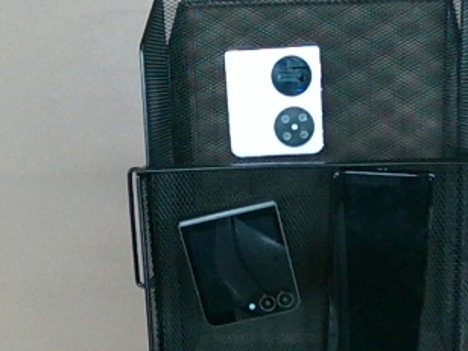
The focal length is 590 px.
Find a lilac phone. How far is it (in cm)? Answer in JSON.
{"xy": [274, 102], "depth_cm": 46.3}
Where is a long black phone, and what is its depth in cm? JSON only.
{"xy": [379, 271], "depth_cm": 43.6}
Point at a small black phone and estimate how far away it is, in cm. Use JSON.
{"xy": [239, 265], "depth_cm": 42.5}
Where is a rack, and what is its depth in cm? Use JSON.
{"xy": [312, 213], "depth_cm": 43.2}
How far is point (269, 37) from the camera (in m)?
0.535
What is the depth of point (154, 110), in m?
0.447
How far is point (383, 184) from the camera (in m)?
0.420
